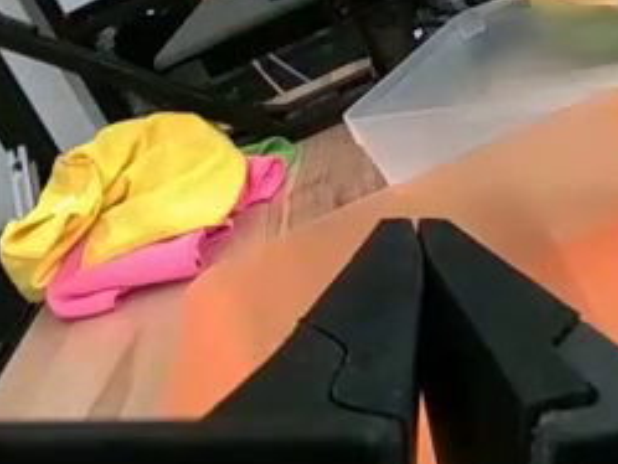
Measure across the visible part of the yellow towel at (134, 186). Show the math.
Actual span: about 20.3 cm
Edges: (1, 242), (233, 146)
Apparent span = sqrt((233 - 1)^2 + (242 - 146)^2) = 251 px
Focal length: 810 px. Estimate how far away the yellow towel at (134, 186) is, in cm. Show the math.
Distance = focal length * actual span / apparent span = 810 * 20.3 / 251 = 65.5 cm
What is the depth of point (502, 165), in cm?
44.7
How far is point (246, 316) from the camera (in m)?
0.43
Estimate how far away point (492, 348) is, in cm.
7.0
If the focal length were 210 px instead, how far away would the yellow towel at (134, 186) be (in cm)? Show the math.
Distance = focal length * actual span / apparent span = 210 * 20.3 / 251 = 17.0 cm
